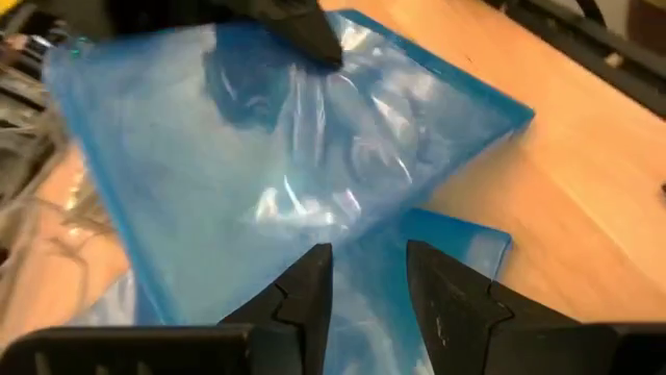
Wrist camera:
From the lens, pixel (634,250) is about 126 mm away.
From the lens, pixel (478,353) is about 64 mm away.
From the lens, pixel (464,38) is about 214 mm away.
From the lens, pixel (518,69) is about 184 mm away.
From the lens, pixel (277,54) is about 163 mm away.
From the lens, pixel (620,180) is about 137 mm away.
